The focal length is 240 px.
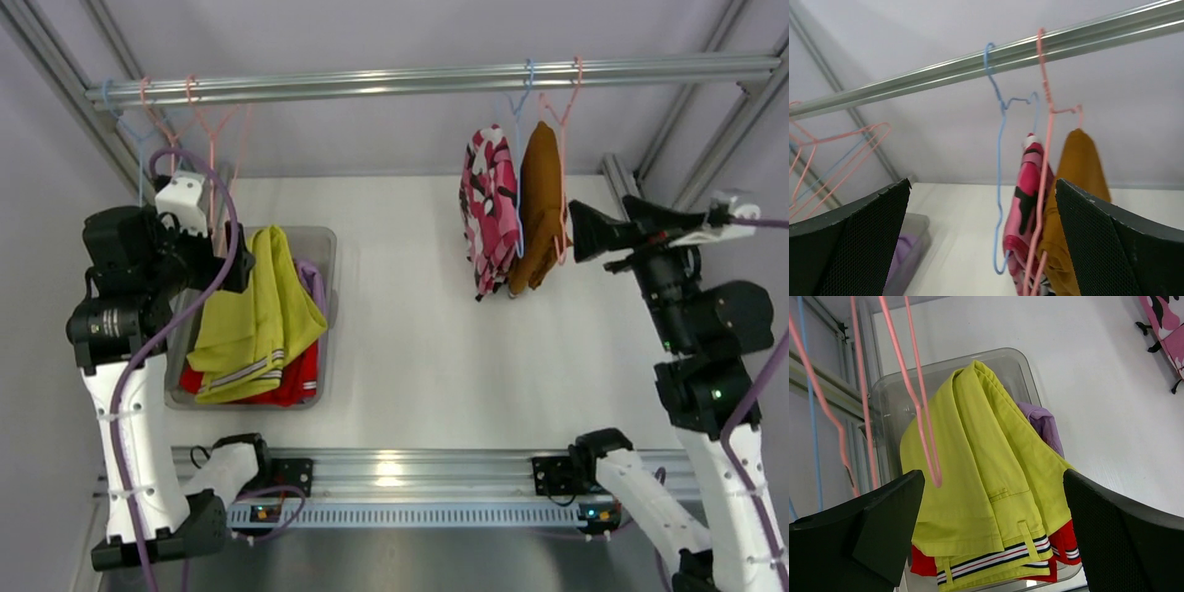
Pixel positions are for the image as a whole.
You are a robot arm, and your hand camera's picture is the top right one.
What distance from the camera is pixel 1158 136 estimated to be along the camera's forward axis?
1.998ft

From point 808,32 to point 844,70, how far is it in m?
0.152

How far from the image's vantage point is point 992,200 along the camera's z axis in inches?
32.97

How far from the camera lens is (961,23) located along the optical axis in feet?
1.976

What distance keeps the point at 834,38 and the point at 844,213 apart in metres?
0.896

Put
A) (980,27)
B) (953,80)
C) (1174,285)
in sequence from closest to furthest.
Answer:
(1174,285)
(953,80)
(980,27)

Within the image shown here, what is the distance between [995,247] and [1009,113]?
38.2 cm

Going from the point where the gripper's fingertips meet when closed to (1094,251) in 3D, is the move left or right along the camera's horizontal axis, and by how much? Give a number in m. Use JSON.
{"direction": "right", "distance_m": 0.047}

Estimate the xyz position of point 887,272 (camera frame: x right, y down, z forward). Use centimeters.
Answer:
(-4.9, 6.1, 11.9)

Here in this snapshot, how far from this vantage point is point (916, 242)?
26.52 inches

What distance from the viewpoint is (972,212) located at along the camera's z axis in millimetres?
816

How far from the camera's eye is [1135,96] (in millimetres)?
570

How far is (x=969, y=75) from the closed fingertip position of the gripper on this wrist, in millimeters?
228

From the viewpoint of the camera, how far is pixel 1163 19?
234 mm

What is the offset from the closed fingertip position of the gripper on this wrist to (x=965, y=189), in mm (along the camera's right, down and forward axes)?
(-76, 132, 783)

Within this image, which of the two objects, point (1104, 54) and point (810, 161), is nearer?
point (1104, 54)

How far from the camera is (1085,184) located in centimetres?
38.7

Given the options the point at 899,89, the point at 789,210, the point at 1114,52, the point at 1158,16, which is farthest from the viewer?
the point at 789,210

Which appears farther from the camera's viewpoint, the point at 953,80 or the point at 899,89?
the point at 899,89

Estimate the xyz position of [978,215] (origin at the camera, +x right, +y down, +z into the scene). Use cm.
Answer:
(-2.5, 21.6, 79.6)

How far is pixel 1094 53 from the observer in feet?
1.794

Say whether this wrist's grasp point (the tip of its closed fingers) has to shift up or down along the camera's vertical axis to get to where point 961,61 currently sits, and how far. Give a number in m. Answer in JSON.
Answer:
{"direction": "up", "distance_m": 0.143}

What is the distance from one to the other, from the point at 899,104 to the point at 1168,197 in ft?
2.866

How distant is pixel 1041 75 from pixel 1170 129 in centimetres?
34.7

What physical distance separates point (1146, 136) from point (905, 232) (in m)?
0.764

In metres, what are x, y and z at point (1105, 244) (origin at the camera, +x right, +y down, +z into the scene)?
(0.044, 0.034, 0.087)
